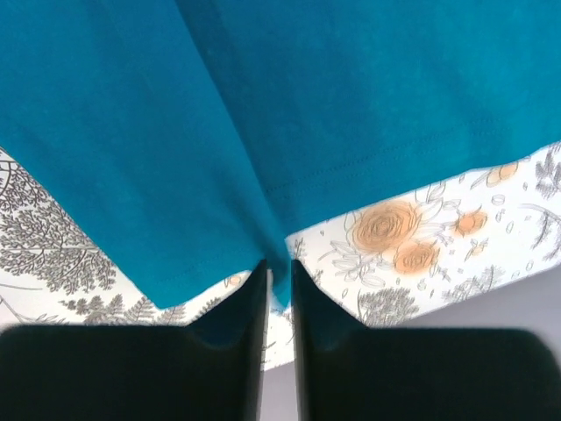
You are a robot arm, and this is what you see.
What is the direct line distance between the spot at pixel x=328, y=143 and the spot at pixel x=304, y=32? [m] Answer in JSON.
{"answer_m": 0.05}
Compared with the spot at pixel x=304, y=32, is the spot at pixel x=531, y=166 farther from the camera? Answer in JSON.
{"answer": true}
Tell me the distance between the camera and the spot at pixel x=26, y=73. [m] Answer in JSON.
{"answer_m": 0.11}
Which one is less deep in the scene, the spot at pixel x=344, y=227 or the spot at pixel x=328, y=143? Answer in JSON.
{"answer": "spot at pixel x=328, y=143"}
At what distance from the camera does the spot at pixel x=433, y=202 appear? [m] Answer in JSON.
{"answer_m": 0.19}
